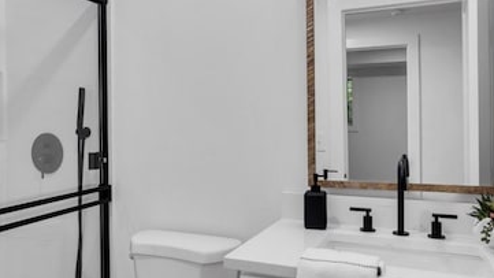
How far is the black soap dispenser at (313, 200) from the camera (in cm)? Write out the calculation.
Endpoints: (315, 172), (315, 229)
True size ≈ 20.3 cm
Size in the image = 229 − 172 = 57 px
Focal length ≈ 450 px
Depth = focal length × true size / size in the image = 450 × 20.3 / 57 = 160.3 cm
